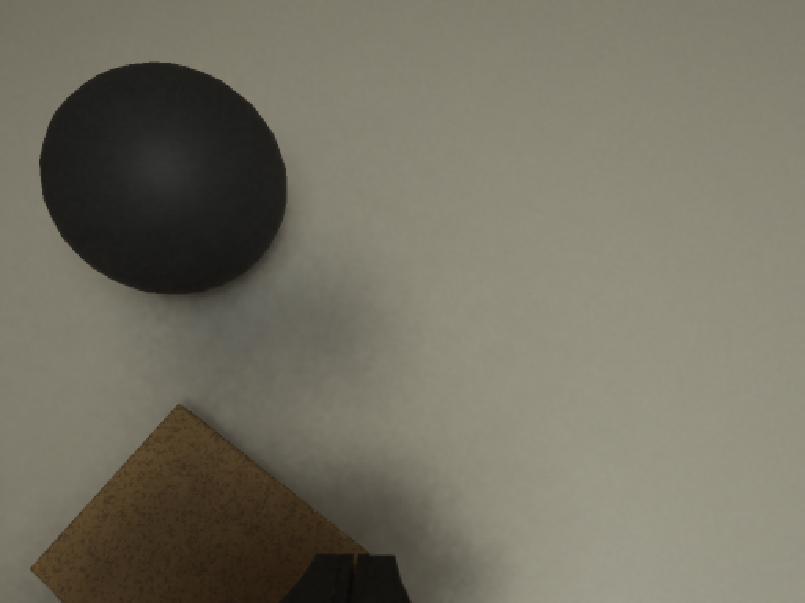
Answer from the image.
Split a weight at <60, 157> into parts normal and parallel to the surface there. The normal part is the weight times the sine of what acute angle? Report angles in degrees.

54 degrees

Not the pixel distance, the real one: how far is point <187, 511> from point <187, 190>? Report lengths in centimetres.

8 cm

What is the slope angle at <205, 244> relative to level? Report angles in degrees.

77 degrees

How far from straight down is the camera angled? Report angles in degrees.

27 degrees

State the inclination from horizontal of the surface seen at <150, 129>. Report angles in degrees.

23 degrees

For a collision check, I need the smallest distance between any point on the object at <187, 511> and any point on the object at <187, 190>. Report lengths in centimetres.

3 cm

